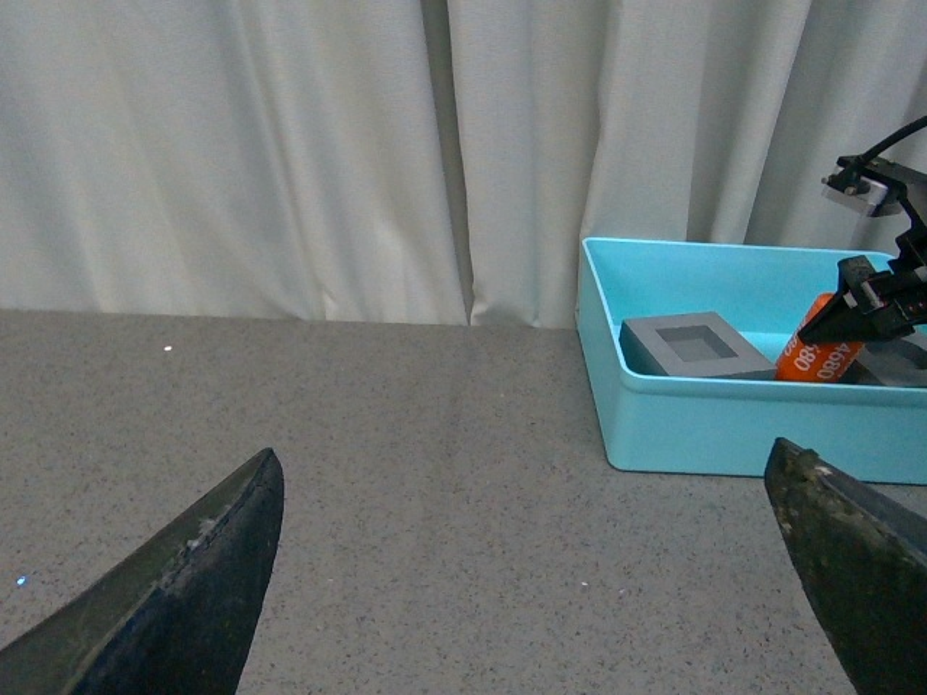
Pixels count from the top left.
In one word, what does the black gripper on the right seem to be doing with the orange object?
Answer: Grasping
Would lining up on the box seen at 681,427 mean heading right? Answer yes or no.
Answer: yes
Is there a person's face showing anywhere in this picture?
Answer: No, no face is visible.
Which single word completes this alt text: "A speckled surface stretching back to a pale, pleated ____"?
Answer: Curtain
